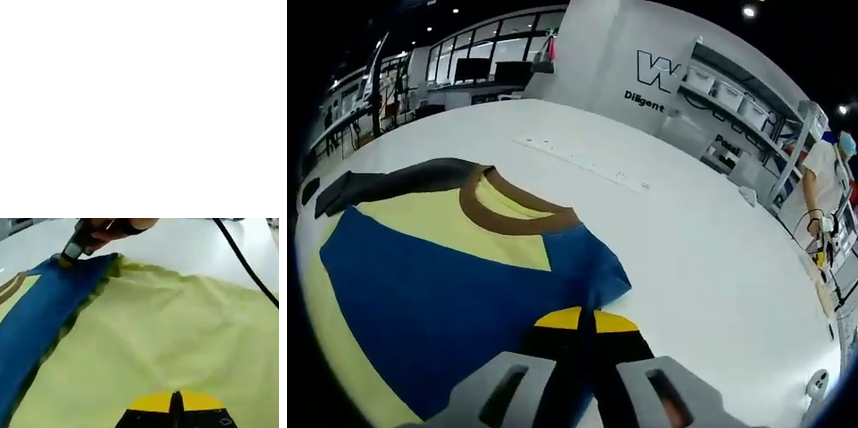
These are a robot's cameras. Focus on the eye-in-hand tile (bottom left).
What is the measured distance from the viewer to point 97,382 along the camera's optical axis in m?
0.13

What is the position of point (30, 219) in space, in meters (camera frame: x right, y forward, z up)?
(-1.355, 1.644, 1.152)

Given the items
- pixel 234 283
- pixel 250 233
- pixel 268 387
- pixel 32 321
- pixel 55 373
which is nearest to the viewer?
pixel 268 387

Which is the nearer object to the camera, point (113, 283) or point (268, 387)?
point (268, 387)

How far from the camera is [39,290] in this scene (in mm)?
238

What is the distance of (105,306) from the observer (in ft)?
0.66

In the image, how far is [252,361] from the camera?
131mm

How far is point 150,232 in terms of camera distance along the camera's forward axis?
0.42 metres

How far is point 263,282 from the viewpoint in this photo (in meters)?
0.22

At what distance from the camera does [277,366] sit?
0.400 feet

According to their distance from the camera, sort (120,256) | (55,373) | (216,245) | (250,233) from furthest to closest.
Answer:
(250,233) > (216,245) > (120,256) > (55,373)

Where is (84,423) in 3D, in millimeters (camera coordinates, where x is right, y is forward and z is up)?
(-40, 110, -68)

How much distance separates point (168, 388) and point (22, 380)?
123 mm

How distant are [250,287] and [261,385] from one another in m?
0.15

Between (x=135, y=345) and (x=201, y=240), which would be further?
(x=201, y=240)

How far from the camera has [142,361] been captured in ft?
0.48

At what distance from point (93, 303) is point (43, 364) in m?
0.09

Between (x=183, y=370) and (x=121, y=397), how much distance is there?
0.05 meters

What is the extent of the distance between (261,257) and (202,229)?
0.20 metres

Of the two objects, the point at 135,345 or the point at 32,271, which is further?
the point at 32,271

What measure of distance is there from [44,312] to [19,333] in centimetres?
4.0

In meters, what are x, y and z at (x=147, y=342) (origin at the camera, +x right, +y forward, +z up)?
(0.007, 0.159, -0.017)

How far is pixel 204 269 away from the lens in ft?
0.83
